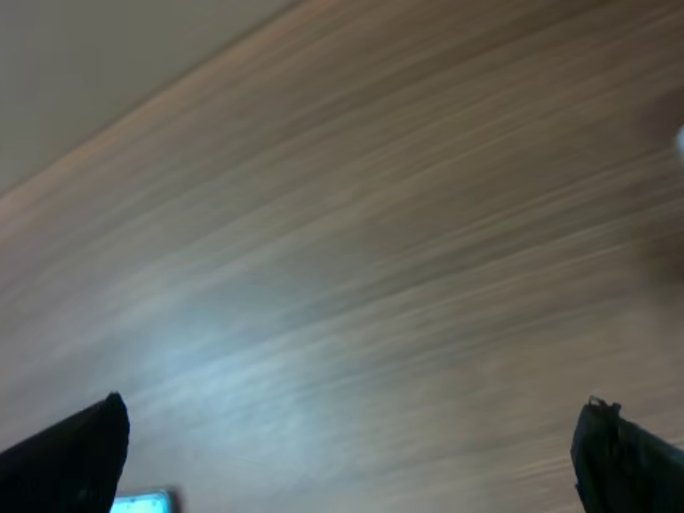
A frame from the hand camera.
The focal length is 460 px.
point <150, 242> distance from lens (cm): 36.9
distant one of point <586, 232>, point <200, 366>: point <200, 366>
point <201, 349> depth from viewpoint (cm): 33.7
camera-to-point <168, 144> distance (cm): 37.5
point <161, 54> depth value (cm): 35.5
point <289, 441> z-depth (cm): 30.2
